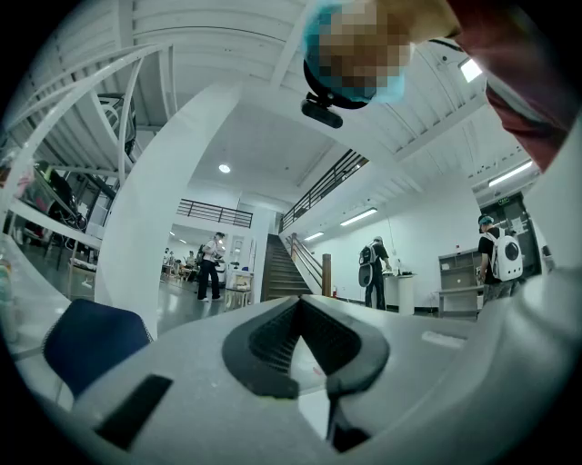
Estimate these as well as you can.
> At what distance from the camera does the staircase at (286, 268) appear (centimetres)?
The staircase at (286, 268) sits about 386.3 centimetres away.
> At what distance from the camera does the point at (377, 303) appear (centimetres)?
The point at (377, 303) sits about 213.9 centimetres away.
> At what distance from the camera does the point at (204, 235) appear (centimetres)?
The point at (204, 235) sits about 529.9 centimetres away.
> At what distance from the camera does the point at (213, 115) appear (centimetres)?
The point at (213, 115) sits about 74.5 centimetres away.
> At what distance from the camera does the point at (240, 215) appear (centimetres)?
The point at (240, 215) sits about 606.0 centimetres away.
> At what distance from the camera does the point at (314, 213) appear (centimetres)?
The point at (314, 213) sits about 396.1 centimetres away.
